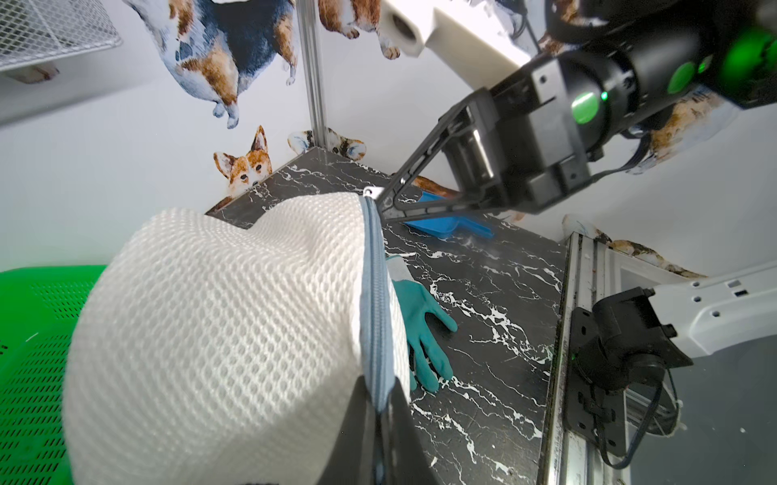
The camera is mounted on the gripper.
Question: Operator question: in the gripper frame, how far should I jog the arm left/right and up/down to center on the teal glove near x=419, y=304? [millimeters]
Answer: right 68 mm / down 221 mm

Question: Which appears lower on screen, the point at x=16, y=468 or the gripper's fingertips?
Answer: the point at x=16, y=468

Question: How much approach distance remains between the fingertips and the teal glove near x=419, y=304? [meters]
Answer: 0.308 m

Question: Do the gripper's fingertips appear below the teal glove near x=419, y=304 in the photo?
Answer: yes

